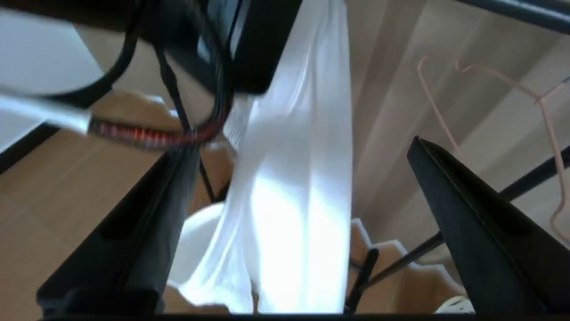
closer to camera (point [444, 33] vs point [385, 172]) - point [444, 33]
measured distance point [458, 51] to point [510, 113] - 17.1cm
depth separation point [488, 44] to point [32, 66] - 86.1cm
